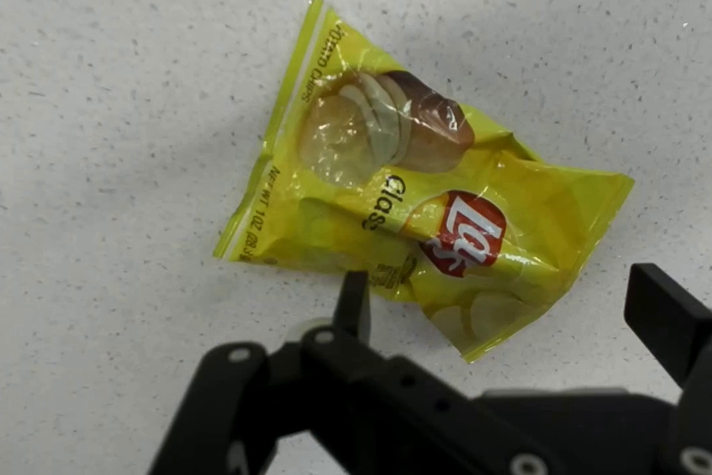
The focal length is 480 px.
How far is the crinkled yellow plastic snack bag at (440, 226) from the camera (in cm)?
22.1
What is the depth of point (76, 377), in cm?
28.1
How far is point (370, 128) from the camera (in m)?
0.20
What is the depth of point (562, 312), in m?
0.28
